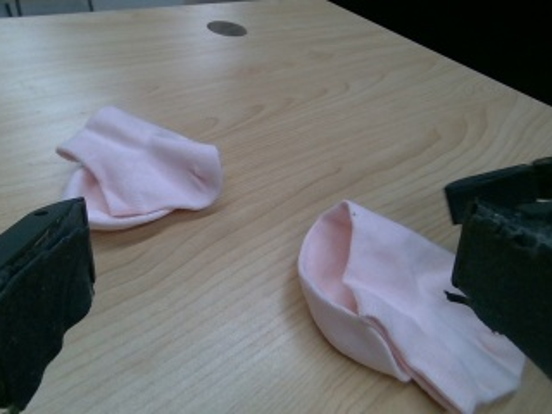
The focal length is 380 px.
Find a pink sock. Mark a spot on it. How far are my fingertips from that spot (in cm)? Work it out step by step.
Where the fingertips would meet: pixel (266, 232), depth ≈ 11.4 cm
Pink sock: pixel (375, 271), depth ≈ 18.6 cm
Ahead = object depth - fingertip depth = 18.6 - 11.4 = 7.2 cm
Right of the fingertips ≈ 6.0 cm
Down from the fingertips ≈ 2.5 cm
Distance = √(ahead² + right² + down²) = √(7.2² + 6.0² + 2.5²) = 9.7 cm
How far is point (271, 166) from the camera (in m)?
0.27
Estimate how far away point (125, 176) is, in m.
0.21
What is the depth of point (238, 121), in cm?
30.4
